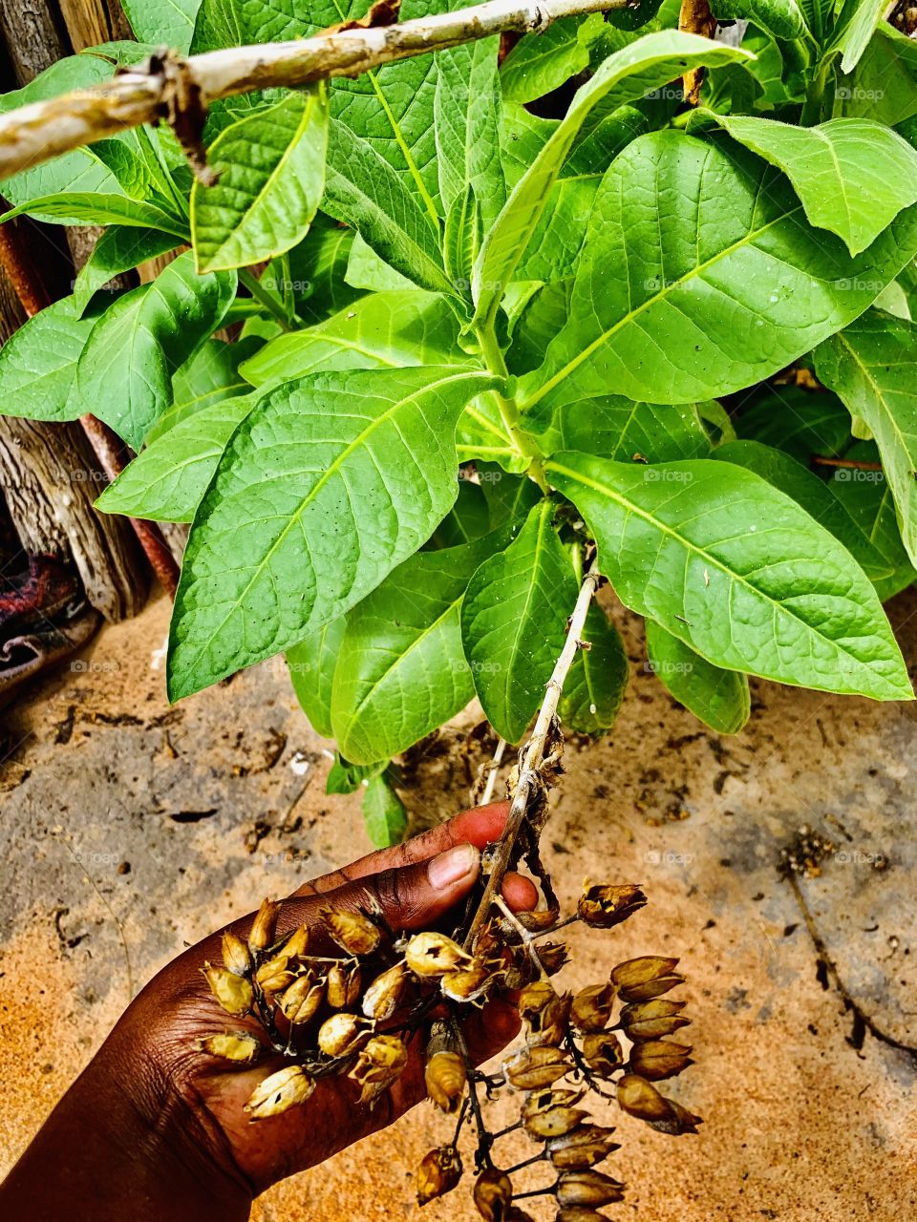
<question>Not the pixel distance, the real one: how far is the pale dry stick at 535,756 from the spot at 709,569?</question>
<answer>approx. 107 mm</answer>
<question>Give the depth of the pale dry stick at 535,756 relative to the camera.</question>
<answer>approx. 398 mm</answer>
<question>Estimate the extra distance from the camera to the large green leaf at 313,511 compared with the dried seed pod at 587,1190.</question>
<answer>approx. 67 mm</answer>
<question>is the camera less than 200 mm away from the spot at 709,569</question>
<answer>nope</answer>
